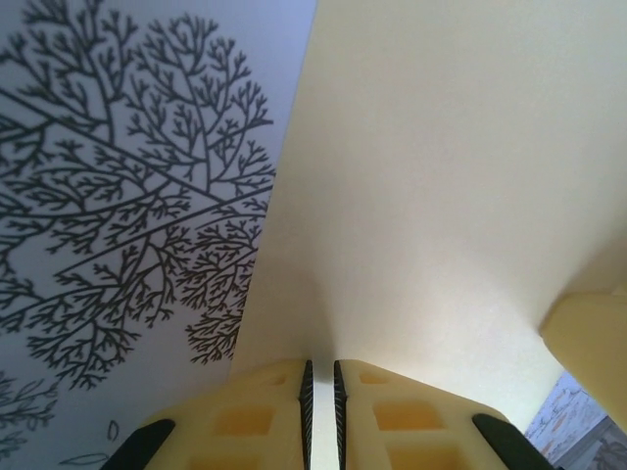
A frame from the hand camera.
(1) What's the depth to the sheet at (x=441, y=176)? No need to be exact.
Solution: 0.09 m
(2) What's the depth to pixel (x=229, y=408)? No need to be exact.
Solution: 0.07 m
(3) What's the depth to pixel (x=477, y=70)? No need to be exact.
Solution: 0.09 m
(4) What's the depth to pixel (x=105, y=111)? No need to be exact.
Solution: 0.05 m
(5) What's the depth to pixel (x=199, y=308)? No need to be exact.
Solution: 0.07 m
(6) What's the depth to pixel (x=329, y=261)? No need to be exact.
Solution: 0.09 m
